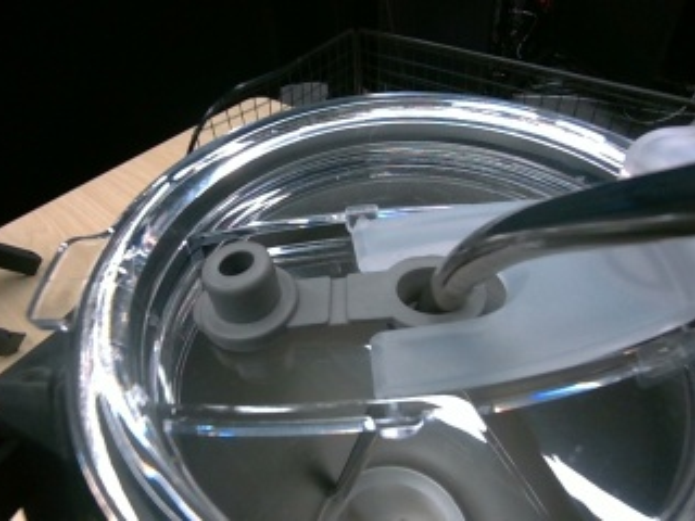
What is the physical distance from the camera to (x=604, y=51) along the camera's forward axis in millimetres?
1682

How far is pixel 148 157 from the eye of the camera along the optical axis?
1.949 ft

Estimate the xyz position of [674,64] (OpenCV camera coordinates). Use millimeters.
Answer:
(1187, -714, 1667)

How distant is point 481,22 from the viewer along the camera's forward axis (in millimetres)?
1495

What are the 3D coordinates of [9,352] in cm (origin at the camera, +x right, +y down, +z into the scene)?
(-26.3, 7.2, 37.3)

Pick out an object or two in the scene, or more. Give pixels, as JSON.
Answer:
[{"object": "grey stopper", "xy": [242, 289]}, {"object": "clear lid", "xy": [226, 185]}, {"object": "black wire basket", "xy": [465, 66]}, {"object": "bent metal straw", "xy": [617, 202]}]

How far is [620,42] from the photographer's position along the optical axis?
1621 mm

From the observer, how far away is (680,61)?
64.85 inches

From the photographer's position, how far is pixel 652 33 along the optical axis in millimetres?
1509

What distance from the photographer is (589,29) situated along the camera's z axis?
170.0 cm

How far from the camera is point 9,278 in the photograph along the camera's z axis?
45.2 centimetres
